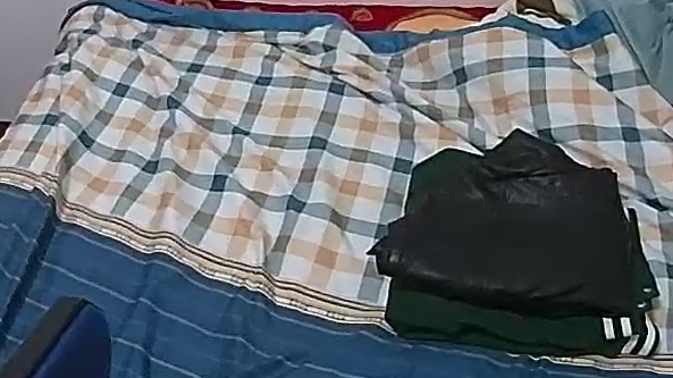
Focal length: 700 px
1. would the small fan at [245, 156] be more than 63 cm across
I can't see the small fan here.
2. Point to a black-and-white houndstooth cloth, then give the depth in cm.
I can't spot any black-and-white houndstooth cloth.
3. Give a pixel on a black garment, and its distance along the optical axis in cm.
[516, 231], 79.1 cm
